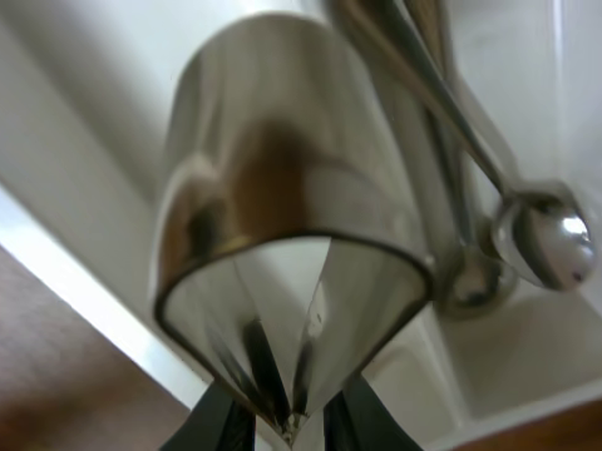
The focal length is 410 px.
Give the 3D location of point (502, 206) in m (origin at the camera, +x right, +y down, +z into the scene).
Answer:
(0.095, -0.009, 0.193)

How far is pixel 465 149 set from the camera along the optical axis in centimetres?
17.7

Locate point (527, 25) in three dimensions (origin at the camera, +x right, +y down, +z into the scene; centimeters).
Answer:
(8.6, -7.6, 15.5)

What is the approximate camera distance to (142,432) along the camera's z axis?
27.5 cm

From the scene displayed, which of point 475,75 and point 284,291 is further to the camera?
point 284,291

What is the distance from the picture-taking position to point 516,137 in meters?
0.181

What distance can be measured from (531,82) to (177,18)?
140mm

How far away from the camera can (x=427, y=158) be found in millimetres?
175

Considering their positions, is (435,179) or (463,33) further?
(435,179)

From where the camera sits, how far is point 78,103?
144 mm

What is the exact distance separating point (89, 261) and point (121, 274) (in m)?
0.014

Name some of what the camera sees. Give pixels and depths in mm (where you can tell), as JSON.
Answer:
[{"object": "metal utensil", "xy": [281, 163]}, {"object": "spoons", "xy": [543, 238], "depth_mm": 192}]

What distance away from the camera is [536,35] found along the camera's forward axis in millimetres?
157

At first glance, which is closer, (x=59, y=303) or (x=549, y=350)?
(x=59, y=303)

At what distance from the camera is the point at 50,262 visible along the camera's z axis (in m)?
0.128

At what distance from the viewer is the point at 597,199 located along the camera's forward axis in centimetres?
18.6

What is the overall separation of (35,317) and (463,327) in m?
0.234

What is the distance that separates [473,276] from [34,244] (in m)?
0.191
